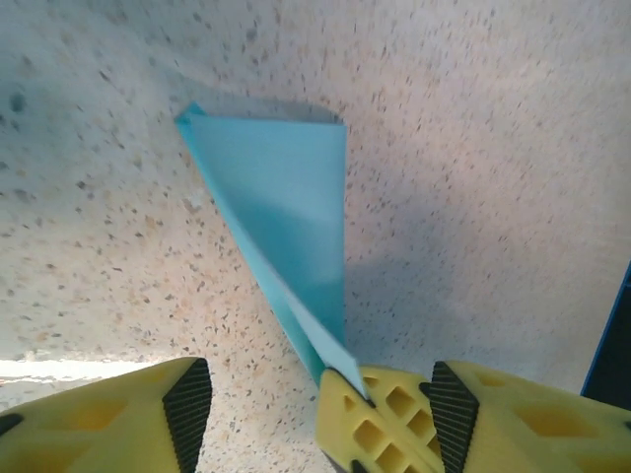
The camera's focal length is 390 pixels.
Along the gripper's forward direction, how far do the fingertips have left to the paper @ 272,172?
10.0cm

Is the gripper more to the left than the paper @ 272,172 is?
nope

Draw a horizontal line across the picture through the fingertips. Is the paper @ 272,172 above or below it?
above

